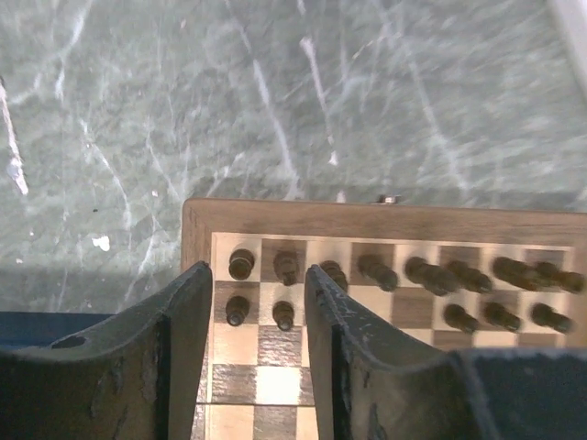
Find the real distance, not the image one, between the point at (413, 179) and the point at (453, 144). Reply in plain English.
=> ~3.9 cm
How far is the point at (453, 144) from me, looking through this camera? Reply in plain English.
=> Somewhere near 29.8 cm.
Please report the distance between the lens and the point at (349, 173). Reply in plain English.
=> It's 29.4 cm away.
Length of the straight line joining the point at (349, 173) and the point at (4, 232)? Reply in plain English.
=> Straight line: 25.8 cm.
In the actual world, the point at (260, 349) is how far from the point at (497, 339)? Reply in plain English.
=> approx 16.8 cm
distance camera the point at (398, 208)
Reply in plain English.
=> 27.4 cm, roughly.
